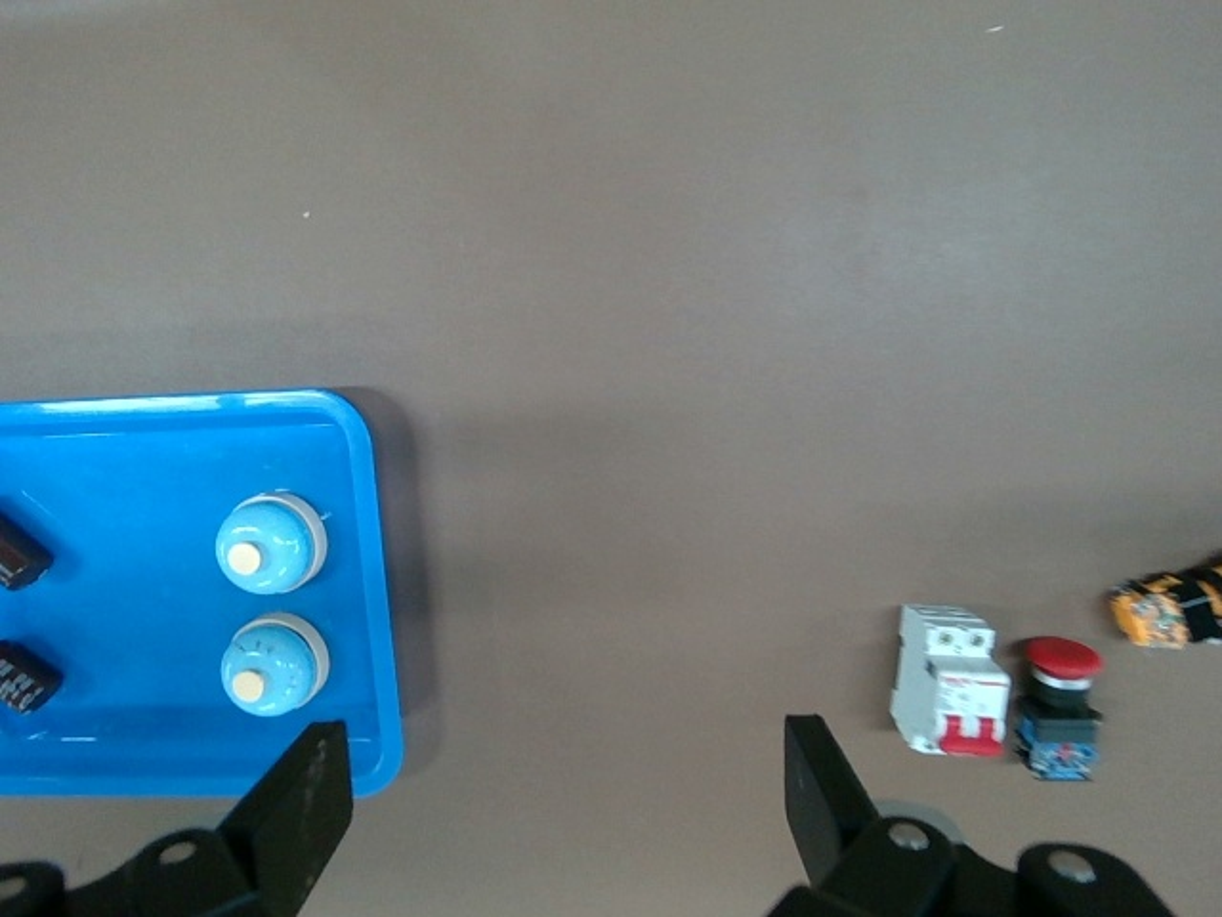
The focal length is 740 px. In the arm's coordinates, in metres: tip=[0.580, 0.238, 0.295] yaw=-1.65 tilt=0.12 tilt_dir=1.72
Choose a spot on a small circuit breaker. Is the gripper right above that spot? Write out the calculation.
Small circuit breaker: at (951, 692)
Where the gripper would land: (649, 490)
Offset right in the picture ~ 0.164 m
Offset up in the picture ~ -0.097 m
Picture right, in the arm's axes = (cos(yaw), sin(yaw)) = (cos(-1.65), sin(-1.65)) = (-0.079, -0.997)
Picture up, in the arm's axes = (-sin(yaw), cos(yaw)) = (0.997, -0.079)
Move = offset right * picture right + offset up * picture up = 0.164 * (-0.079, -0.997) + (-0.097) * (0.997, -0.079) = (-0.110, -0.156) m
Target = tip + move = (0.580, 0.238) + (-0.110, -0.156) = (0.470, 0.082) m
Length of the move = sqrt((-0.110)**2 + (-0.156)**2) = 0.191 m
Lined up (within 0.02 m)? 0.191 >= 0.02, so no
